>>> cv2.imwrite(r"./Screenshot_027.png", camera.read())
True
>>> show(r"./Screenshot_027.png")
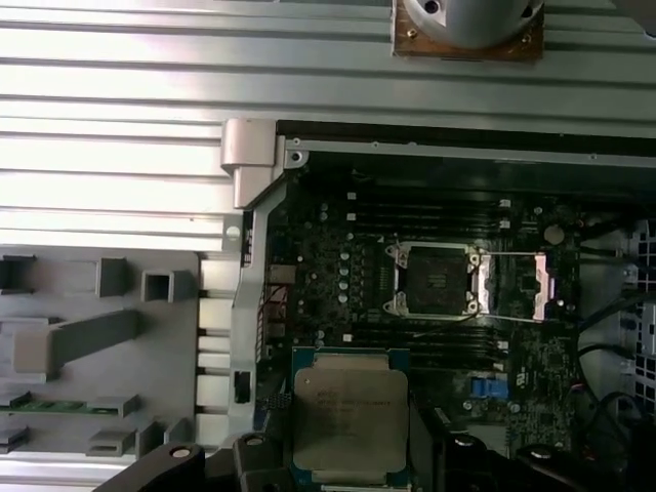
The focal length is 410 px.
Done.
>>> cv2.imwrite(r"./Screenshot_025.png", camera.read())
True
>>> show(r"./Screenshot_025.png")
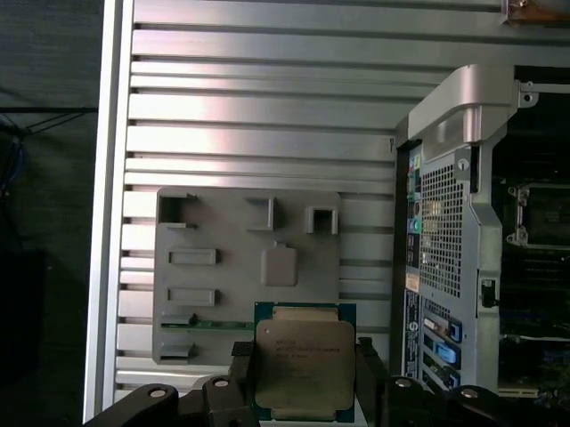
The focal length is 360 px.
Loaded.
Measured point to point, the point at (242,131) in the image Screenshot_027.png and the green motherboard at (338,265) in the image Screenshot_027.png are 0.18 metres apart.
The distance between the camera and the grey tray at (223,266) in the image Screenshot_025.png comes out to 0.42 metres.
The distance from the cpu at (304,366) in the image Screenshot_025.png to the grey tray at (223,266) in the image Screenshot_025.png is 0.28 metres.
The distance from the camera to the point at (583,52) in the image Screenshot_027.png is 0.43 metres.
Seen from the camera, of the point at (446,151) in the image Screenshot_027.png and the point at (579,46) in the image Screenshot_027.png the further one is the point at (579,46) in the image Screenshot_027.png.
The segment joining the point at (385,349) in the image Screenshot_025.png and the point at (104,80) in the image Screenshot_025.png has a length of 0.47 metres.
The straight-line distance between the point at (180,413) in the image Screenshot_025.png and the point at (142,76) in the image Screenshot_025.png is 0.43 metres.
